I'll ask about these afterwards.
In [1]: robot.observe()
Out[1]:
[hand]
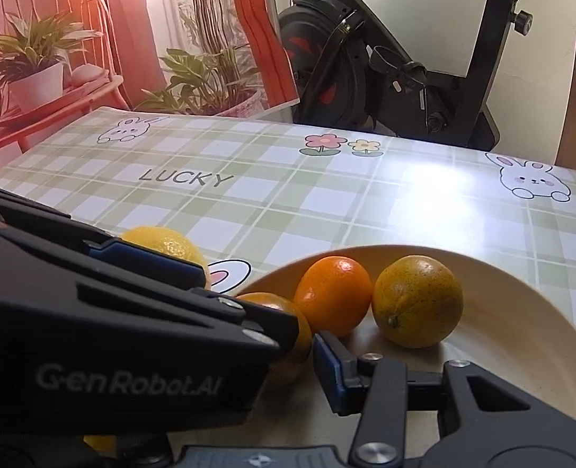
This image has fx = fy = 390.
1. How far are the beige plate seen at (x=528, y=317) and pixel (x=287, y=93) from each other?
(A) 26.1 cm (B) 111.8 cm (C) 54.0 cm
B
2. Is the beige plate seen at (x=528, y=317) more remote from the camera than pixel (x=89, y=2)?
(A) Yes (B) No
B
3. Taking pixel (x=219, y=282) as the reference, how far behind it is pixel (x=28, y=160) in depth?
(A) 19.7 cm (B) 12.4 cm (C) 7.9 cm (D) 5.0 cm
A
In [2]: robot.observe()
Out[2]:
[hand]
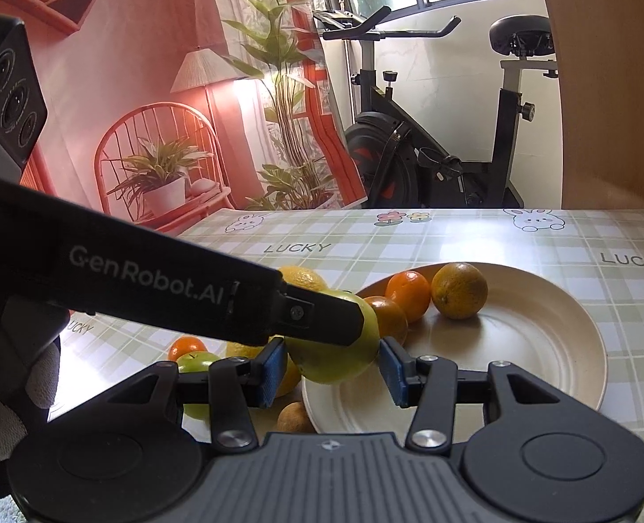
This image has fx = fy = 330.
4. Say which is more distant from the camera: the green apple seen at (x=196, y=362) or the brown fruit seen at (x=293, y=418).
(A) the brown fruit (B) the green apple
B
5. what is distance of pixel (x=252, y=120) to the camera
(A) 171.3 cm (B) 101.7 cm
B
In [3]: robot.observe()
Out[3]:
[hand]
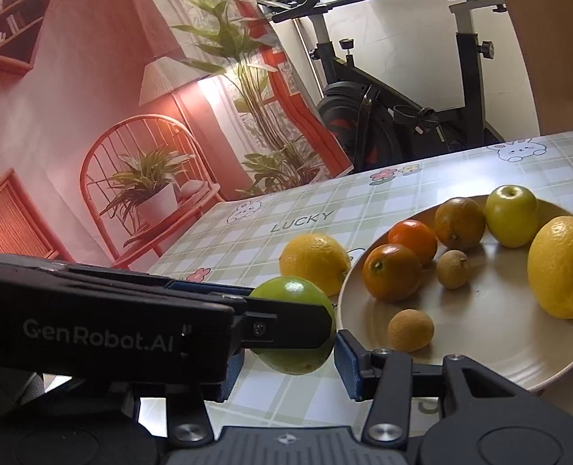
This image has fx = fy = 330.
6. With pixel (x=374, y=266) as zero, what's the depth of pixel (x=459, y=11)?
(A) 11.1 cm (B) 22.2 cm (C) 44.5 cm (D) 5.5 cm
C
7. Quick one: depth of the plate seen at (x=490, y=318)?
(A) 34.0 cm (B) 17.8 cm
B
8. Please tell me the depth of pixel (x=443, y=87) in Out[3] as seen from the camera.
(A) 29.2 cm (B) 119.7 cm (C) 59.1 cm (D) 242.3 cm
B
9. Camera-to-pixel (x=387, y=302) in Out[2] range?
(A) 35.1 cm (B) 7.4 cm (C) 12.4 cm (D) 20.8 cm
D
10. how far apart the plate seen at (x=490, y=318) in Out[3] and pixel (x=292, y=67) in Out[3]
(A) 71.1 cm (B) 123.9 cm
B
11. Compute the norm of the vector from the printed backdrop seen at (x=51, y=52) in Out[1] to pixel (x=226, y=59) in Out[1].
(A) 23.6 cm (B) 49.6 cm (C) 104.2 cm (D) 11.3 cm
B
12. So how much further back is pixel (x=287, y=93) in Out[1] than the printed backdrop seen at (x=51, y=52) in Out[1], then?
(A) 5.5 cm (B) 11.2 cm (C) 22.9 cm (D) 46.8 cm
D
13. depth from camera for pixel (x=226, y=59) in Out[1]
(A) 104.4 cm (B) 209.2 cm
A
